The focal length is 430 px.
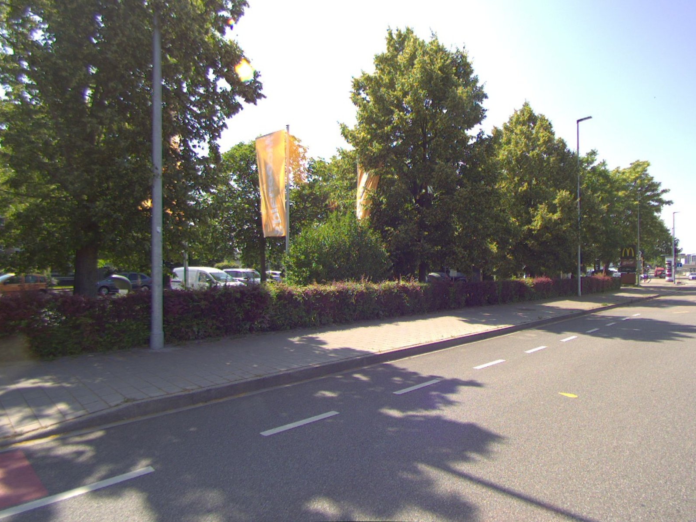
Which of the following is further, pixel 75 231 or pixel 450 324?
pixel 450 324

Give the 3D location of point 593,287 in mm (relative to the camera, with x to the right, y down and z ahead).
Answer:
(17175, 1790, 29223)

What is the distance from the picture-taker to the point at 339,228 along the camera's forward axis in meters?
14.1

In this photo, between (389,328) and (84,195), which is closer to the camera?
(84,195)

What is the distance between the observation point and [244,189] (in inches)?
824

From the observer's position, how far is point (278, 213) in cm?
1498

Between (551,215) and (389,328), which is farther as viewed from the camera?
(551,215)

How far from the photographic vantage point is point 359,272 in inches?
537

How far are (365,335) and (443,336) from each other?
1.67 metres

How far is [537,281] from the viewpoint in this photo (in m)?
20.9

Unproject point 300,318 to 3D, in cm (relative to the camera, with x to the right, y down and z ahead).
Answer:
(-111, 132, 1026)

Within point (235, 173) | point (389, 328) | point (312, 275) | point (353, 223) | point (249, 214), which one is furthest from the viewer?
point (235, 173)

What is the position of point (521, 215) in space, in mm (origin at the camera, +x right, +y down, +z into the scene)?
(9809, -2495, 23816)

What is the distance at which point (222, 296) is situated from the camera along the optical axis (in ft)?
28.6

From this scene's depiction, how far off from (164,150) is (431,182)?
30.9 feet

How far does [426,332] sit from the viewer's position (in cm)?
941

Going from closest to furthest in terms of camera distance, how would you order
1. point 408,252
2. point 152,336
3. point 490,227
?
point 152,336, point 408,252, point 490,227

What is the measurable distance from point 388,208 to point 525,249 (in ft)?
43.6

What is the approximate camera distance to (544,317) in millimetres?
13170

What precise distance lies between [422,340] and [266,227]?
28.1 feet

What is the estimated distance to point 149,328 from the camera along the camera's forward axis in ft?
25.0

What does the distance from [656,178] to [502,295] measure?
4183 cm

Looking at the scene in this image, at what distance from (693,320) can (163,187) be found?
1460cm
